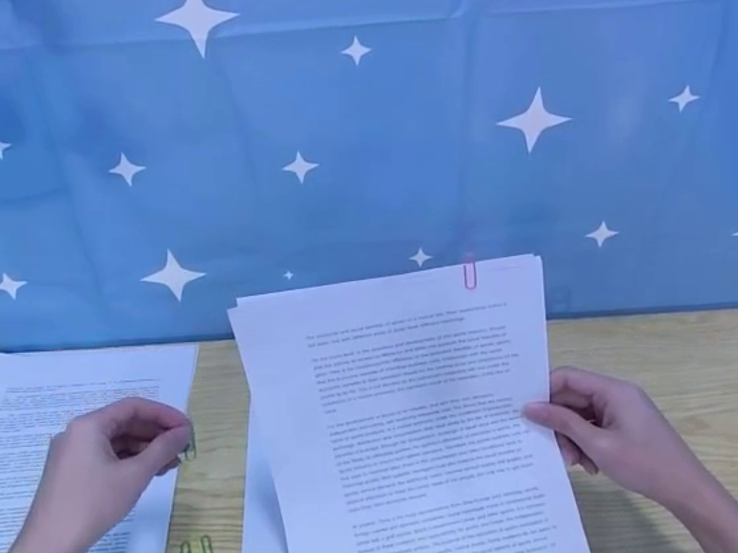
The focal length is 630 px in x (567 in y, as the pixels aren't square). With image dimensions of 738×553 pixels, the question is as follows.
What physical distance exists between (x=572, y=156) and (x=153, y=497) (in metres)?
0.508

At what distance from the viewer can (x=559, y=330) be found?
703 millimetres

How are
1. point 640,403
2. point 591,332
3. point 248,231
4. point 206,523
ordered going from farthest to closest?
point 591,332
point 248,231
point 206,523
point 640,403

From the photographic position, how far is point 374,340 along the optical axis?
1.433ft

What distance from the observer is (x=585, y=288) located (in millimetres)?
694

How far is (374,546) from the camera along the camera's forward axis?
1.472 feet

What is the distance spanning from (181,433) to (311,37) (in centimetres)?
35.7

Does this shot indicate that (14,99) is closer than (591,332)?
Yes

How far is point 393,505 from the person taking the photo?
17.97 inches

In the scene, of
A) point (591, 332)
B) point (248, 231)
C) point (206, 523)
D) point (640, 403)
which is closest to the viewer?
point (640, 403)

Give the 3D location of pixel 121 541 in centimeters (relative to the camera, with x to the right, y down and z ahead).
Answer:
(-19.5, 23.2, 48.6)

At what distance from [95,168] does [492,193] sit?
375 millimetres

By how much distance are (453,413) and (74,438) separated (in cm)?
25.6

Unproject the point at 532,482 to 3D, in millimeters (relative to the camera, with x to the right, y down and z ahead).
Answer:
(119, 168, 464)

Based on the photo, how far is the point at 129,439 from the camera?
17.07 inches

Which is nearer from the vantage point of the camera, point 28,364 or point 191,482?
point 191,482

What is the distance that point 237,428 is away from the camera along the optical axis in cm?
57.5

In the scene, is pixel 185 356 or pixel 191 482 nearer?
pixel 191 482

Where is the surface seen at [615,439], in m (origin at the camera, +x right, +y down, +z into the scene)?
(0.164, 0.120, 0.424)

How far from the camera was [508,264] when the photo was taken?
433 millimetres

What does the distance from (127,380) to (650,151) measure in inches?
22.49

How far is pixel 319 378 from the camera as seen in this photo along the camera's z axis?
1.446 feet

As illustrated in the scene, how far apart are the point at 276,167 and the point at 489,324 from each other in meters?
0.265
